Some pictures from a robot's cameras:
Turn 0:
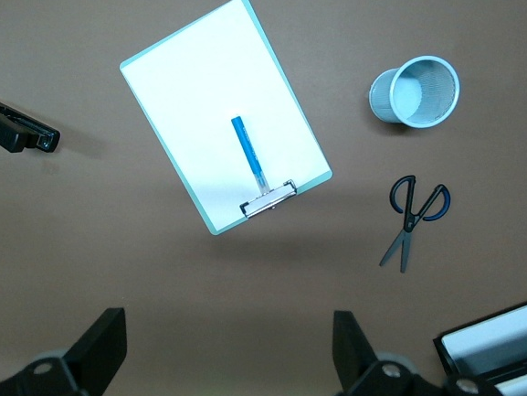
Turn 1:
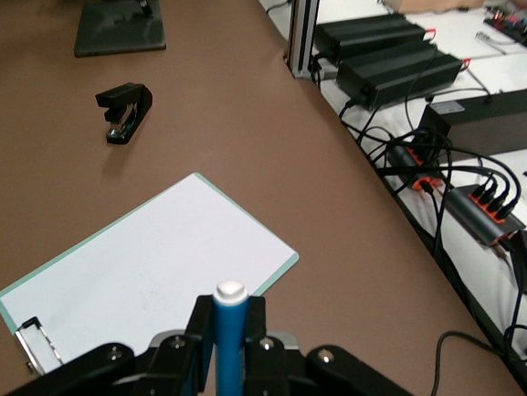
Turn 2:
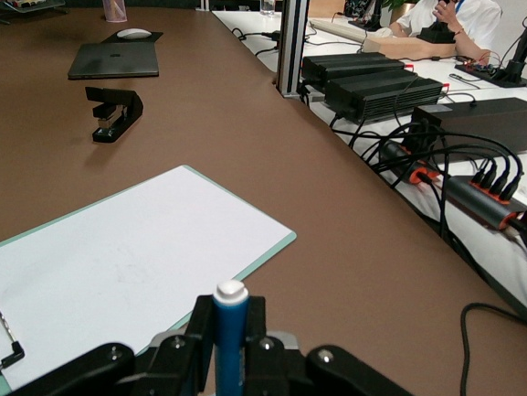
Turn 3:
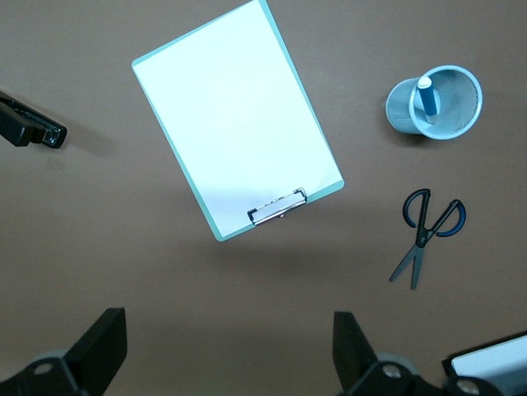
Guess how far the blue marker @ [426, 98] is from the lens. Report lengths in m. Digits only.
0.448

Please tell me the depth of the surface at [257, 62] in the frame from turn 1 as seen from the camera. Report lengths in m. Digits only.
0.819

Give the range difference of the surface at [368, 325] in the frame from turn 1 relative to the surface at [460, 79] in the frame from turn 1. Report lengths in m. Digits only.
-0.401

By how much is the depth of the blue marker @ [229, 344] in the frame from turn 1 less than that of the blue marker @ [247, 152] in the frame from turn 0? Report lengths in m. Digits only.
0.397

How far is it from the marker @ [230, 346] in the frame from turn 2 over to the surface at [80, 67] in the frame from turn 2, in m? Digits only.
0.937

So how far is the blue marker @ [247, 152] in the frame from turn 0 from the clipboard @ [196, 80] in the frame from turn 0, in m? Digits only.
0.137

